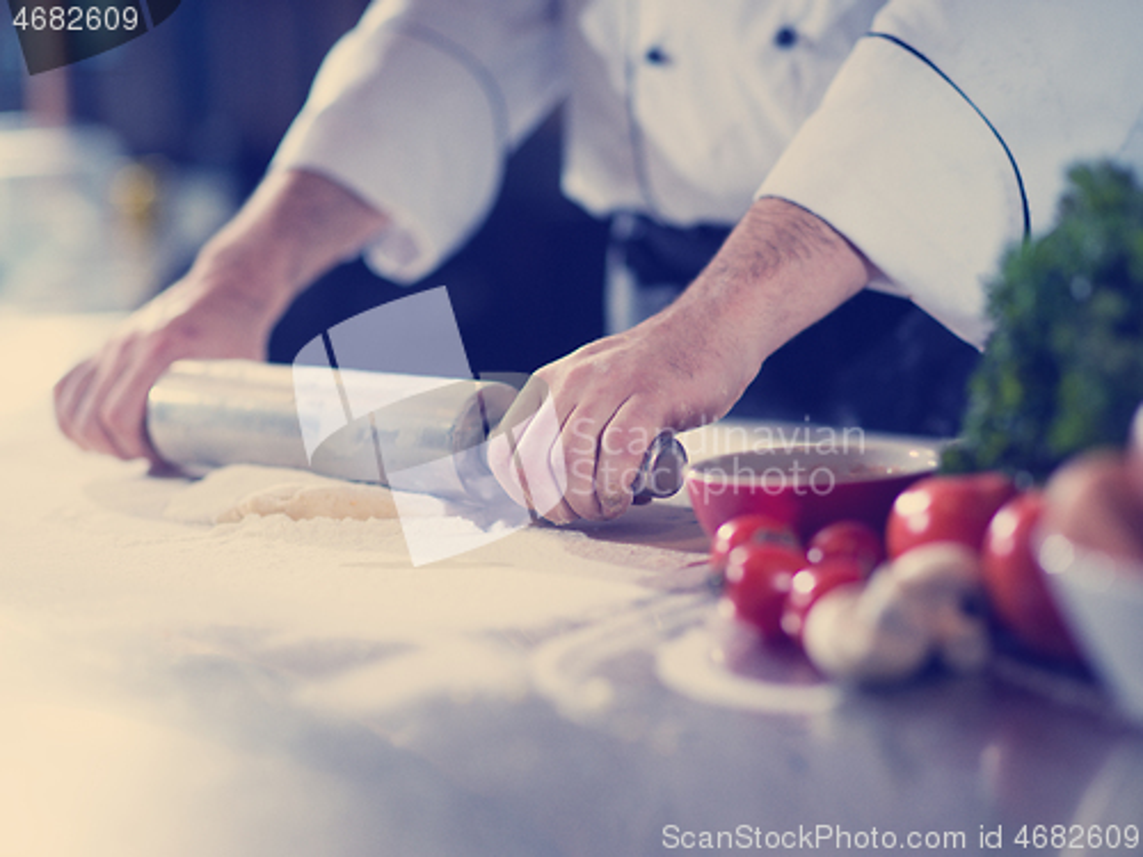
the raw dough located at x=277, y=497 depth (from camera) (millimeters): 1008
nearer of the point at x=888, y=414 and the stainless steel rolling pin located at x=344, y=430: stainless steel rolling pin located at x=344, y=430
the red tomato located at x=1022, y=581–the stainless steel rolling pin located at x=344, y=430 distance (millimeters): 510
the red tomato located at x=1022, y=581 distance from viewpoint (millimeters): 663
